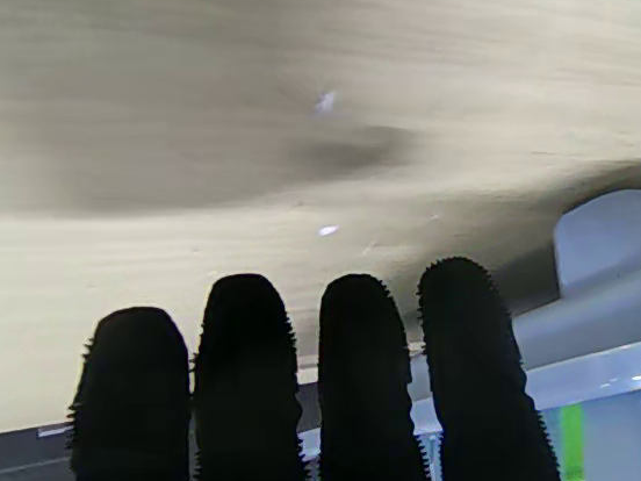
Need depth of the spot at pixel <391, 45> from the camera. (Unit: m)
Around 0.123 meters.
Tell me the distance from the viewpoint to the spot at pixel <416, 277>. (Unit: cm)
Around 28.4 centimeters.
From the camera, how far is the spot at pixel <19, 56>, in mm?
Around 107 millimeters.
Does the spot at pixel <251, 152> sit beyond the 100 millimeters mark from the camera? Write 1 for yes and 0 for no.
1
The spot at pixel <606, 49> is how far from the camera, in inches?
Around 5.5 inches.
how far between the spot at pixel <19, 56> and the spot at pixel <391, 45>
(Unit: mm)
Around 64 millimeters.
